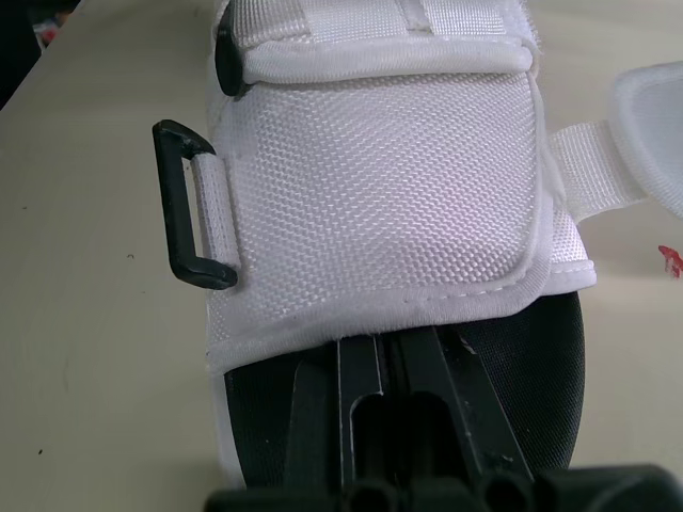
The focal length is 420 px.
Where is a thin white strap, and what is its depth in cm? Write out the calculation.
Position in the image: (601, 186)
Edge pixels: (581, 124), (609, 209)
Size in pixels = sqrt((609 - 581)^2 + (209 - 124)^2) = 89 px
Physical size: about 2.3 cm
Depth = focal length * physical size / size in pixels = 420 * 2.3 / 89 = 10.9 cm
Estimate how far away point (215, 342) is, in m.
0.09
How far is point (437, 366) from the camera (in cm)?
6.3
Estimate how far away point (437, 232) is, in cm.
7.6
